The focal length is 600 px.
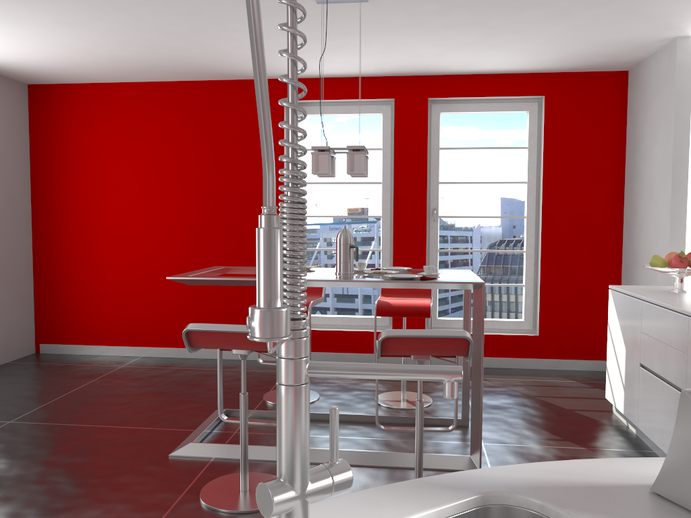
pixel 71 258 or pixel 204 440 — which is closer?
pixel 204 440

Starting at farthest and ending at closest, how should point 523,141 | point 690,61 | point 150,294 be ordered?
point 150,294 > point 523,141 > point 690,61

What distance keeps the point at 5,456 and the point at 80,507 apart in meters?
0.88

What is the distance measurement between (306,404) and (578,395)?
4295 mm

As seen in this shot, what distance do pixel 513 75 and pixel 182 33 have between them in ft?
9.21

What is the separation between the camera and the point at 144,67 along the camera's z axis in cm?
508

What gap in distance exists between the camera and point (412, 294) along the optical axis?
448cm

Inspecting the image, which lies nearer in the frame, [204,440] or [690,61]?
[204,440]

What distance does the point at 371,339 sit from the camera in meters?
5.50

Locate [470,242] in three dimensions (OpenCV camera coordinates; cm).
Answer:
(114, -15, 546)

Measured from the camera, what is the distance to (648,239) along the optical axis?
15.2ft

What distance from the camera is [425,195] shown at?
536cm

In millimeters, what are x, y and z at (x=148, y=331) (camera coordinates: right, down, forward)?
(-1887, 696, 5740)

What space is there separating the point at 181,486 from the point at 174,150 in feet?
11.5

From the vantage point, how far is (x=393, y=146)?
18.0 ft

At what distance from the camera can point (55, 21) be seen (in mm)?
3910

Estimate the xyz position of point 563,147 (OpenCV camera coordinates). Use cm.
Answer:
(190, -97, 520)

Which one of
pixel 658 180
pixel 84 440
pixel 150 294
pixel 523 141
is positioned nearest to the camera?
pixel 84 440

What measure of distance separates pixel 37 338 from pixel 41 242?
0.94 meters

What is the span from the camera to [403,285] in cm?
316

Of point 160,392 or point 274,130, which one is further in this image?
point 274,130

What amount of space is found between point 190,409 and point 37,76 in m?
3.42

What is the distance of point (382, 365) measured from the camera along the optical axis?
71 cm
